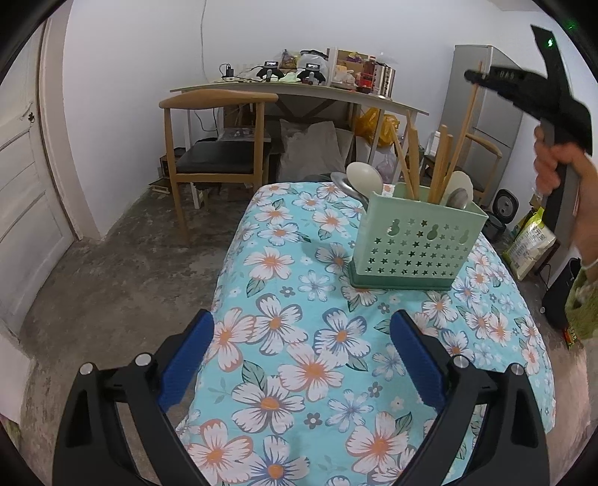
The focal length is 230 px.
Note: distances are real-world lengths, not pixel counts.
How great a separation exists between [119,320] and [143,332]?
146mm

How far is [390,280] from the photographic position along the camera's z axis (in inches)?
12.42

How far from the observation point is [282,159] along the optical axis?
133.1 cm

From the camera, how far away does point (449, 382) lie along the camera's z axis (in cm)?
5.9

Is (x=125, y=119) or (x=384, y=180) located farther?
(x=384, y=180)

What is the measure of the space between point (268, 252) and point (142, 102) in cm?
165.5

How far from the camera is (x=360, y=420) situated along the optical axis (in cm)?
18.3

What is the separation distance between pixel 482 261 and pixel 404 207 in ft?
0.99

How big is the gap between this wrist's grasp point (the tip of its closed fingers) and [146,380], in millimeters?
91

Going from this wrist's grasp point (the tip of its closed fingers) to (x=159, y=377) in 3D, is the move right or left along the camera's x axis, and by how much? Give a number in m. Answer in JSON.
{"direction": "left", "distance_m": 0.049}

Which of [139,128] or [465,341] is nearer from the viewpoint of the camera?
[465,341]

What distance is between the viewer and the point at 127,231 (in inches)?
42.21

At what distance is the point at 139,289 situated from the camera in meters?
0.82

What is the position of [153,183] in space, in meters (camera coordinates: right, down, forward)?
(-1.104, -0.522, 1.439)

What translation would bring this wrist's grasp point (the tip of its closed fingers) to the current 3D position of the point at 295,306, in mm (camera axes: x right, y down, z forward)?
(-4, 33, 149)

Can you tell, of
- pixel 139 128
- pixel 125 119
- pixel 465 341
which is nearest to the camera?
pixel 465 341

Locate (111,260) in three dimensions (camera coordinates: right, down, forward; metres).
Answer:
(-0.979, 0.045, 0.901)

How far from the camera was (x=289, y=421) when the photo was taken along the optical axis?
178 millimetres

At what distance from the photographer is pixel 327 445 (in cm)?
16.3

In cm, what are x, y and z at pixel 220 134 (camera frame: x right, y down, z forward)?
(-46.0, -69.0, 116.8)

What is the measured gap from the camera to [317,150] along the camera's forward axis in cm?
145.2

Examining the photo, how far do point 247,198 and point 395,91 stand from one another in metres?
1.79

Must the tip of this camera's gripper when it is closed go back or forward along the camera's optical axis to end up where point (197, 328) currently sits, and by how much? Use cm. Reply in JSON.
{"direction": "back", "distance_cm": 3.7}

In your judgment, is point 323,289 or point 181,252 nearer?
point 323,289

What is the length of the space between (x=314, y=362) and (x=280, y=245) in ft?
0.61

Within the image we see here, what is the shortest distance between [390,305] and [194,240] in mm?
1037

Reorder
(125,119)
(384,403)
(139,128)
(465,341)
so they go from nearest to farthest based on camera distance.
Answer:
(384,403)
(465,341)
(125,119)
(139,128)
